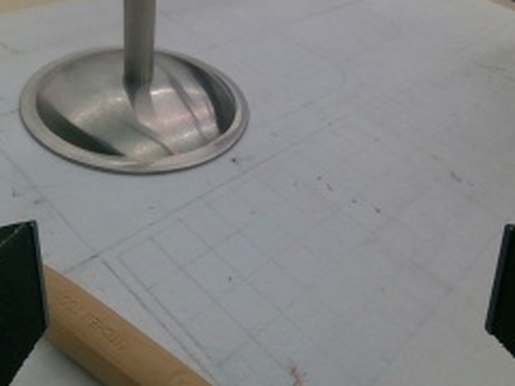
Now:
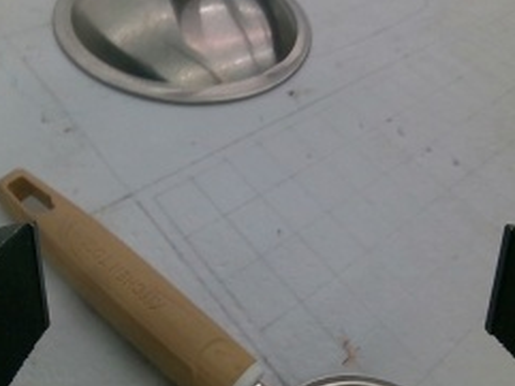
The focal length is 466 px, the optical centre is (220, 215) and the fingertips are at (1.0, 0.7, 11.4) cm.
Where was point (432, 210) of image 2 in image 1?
[360, 251]
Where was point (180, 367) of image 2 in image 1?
out of view
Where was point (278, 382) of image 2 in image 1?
out of view
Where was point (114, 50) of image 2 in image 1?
[76, 130]
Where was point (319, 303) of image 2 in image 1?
[268, 338]
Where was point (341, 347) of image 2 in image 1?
[290, 373]
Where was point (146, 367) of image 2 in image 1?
out of view
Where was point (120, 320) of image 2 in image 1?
[93, 363]
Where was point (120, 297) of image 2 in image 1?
[93, 342]
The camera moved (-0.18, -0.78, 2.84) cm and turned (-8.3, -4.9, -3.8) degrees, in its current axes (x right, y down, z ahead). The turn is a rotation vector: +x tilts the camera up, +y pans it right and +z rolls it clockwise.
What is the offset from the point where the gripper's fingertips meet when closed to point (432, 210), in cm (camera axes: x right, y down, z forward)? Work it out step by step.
Match in image 1: (360, 251)
Lens distortion: small
Corrected for the turn = (360, 251) rotated by (8.3, 4.9, 3.8) degrees = (404, 194)
Disparity in x = 404 − 432 = -28 px
Pixels from centre = 404 − 220 = 184 px
Depth = (focal length × move right − pixels from centre × move ahead) / disparity = (466 × (-0.18) − 184 × 2.84) / (-28) = (-83.88 − 522.56) / (-28) = -606.44 / (-28) = 21.7 cm
Right of the camera = (x − centre x) × depth / focal length = (432 − 220) × 21.7 / 466 = 9.9 cm
Down from the camera = (y − centre y) × depth / focal length = (210 − 215) × 21.7 / 466 = -0.2 cm
From the fingertips = (right, down, depth) − fingertips = (9.9, -0.2, 21.7) − (1.0, 0.7, 11.4) = (8.9, -0.9, 10.3) cm
Between the fingers? no
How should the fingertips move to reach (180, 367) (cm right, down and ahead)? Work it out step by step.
Match in image 1: out of view, so can't triangulate
Estimated depth ≈ 14.2 cm
Right of the camera = (x − centre x) × depth / focal length = (180 − 220) × 14.2 / 466 = -1.2 cm
Down from the camera = (y − centre y) × depth / focal length = (367 − 215) × 14.2 / 466 = 4.6 cm
From the fingertips = (right, down, depth) − fingertips = (-1.2, 4.6, 14.2) − (1.0, 0.7, 11.4) = (-2.2, 3.9, 2.8) cm
Between the fingers? no
